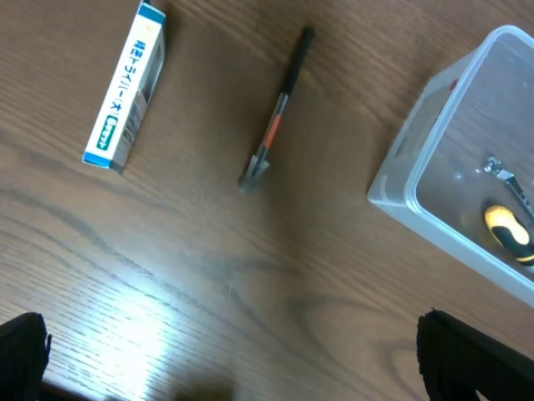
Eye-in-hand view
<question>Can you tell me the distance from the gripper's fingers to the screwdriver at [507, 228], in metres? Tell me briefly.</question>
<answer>Around 0.41m to the screwdriver at [507, 228].</answer>
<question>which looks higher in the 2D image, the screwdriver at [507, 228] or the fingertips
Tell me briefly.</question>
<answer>The screwdriver at [507, 228] is higher in the 2D image.</answer>
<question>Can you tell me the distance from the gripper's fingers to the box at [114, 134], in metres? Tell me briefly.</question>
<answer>Around 0.23m to the box at [114, 134].</answer>
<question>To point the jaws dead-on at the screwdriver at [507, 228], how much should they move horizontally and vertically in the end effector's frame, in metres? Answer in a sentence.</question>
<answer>Shift 0.29m to the right and 0.13m down.</answer>
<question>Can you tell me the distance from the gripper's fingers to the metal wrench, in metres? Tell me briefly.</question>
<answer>Around 0.43m to the metal wrench.</answer>
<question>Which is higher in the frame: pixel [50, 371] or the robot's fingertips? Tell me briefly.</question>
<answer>In the frame, the robot's fingertips appear higher than pixel [50, 371].</answer>
